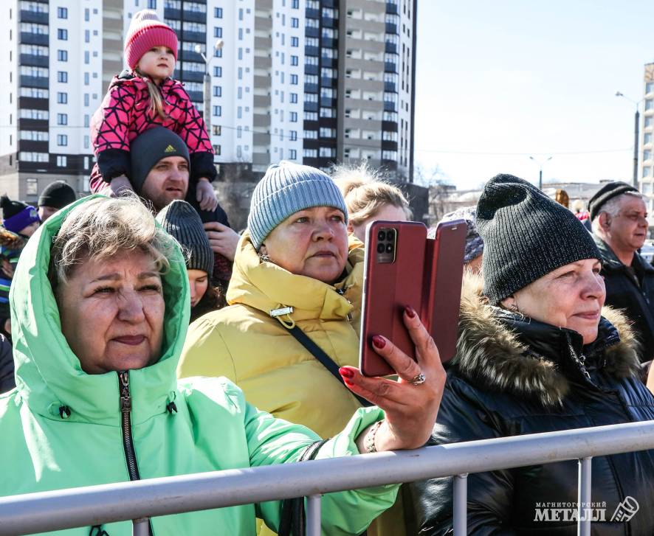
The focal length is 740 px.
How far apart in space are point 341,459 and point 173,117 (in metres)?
3.48

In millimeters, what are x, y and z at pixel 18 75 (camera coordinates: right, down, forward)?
(-29387, -18327, 70188)

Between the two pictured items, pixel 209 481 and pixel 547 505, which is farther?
pixel 547 505

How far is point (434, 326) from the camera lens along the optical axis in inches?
61.8

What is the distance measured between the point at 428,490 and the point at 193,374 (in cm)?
101

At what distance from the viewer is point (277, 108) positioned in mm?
79438

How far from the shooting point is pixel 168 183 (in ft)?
13.8

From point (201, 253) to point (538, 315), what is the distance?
68.2 inches

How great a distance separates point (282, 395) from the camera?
8.67 ft

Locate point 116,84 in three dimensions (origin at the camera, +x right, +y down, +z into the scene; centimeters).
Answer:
(-125, -109, 438)

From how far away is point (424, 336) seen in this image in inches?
58.6

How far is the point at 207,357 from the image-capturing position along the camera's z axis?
2723mm

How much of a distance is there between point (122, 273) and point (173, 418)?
16.8 inches

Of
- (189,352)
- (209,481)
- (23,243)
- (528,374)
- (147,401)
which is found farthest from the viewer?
(23,243)

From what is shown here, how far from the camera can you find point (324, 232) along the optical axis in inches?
121

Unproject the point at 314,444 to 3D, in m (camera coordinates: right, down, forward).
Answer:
(-0.03, 0.47, 1.94)

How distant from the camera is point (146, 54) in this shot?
4551mm

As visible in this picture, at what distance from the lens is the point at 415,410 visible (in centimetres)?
156

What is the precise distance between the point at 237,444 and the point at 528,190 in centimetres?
145

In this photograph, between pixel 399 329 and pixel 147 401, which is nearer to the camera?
pixel 399 329

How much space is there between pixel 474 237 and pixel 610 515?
1902 mm

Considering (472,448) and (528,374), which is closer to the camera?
(472,448)

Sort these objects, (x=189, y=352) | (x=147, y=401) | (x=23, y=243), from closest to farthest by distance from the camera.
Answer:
1. (x=147, y=401)
2. (x=189, y=352)
3. (x=23, y=243)
